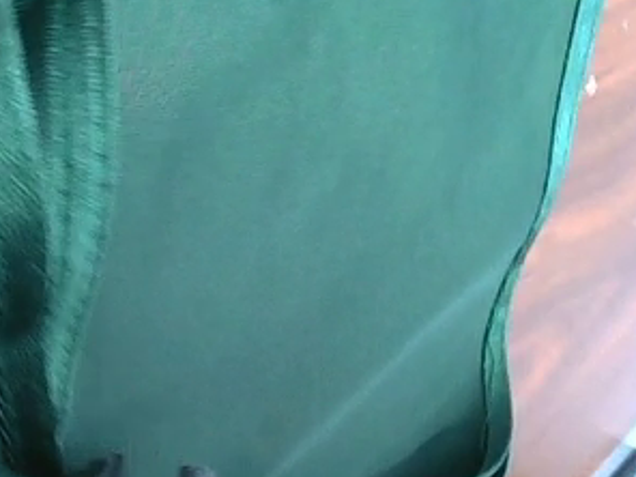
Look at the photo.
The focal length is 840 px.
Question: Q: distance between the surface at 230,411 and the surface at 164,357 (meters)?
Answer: My estimate is 0.027m.

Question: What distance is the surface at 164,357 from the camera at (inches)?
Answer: Looks like 5.9in.

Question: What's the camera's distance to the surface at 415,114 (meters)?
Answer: About 0.190m.

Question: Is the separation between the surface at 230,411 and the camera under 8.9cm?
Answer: no

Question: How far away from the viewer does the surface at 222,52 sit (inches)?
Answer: Approximately 5.5in.

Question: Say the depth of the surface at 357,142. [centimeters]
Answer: Roughly 17.7cm.

